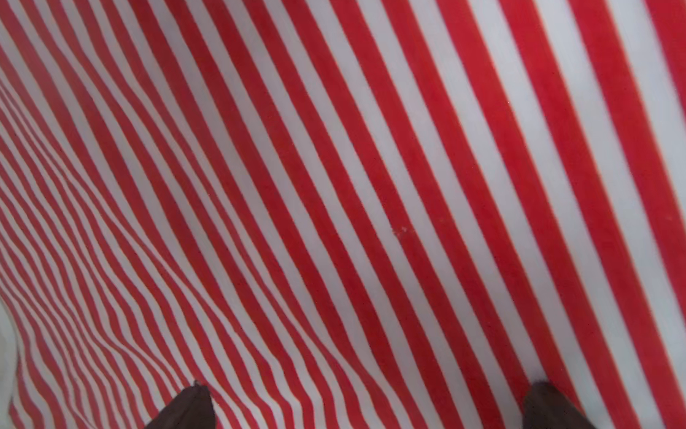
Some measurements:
**Question:** How far into the scene is the surface at (308, 426), counting from the camera?
(A) 9 cm (B) 13 cm (C) 20 cm (D) 31 cm
**Answer:** (B) 13 cm

**Question:** Depth-wise, which is further back, the surface at (40, 157) or the surface at (667, 54)?
(A) the surface at (667, 54) (B) the surface at (40, 157)
**Answer:** (B) the surface at (40, 157)

**Question:** dist the surface at (308, 426) to the surface at (621, 46)?
(A) 3 cm (B) 7 cm (C) 13 cm (D) 24 cm
**Answer:** (C) 13 cm

**Question:** Say which is nearer to the lens: the surface at (621, 46) or the surface at (50, 313).
(A) the surface at (621, 46) (B) the surface at (50, 313)
**Answer:** (A) the surface at (621, 46)

**Question:** Looking at this photo, what's the depth of the surface at (164, 226)?
(A) 13 cm (B) 7 cm (C) 4 cm (D) 23 cm
**Answer:** (A) 13 cm

**Question:** Range to the surface at (645, 106)?
(A) 12 cm (B) 6 cm
**Answer:** (B) 6 cm

